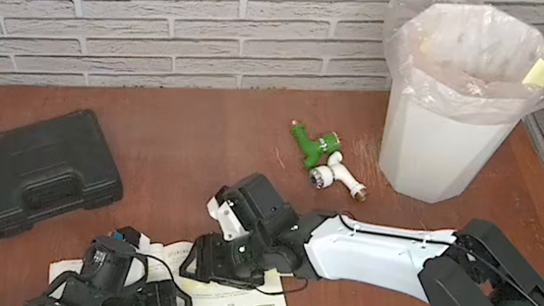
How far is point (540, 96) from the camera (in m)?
0.85
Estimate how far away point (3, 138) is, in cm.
107.0
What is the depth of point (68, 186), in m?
1.02
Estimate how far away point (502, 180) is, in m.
1.10
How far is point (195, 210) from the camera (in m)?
1.06
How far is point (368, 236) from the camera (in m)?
0.64
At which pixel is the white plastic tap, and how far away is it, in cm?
(322, 176), 105.2 cm
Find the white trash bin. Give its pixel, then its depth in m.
(449, 103), 0.845 m
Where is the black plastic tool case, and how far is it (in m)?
(22, 175), 1.023 m
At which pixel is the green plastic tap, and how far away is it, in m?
(315, 152), 1.113 m
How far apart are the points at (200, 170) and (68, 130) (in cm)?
25.1
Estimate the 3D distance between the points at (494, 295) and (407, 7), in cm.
54.3
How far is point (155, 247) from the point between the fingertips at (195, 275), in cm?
8.4
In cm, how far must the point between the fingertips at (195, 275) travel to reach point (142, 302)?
14.8
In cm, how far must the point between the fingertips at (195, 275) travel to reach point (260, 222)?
21.6
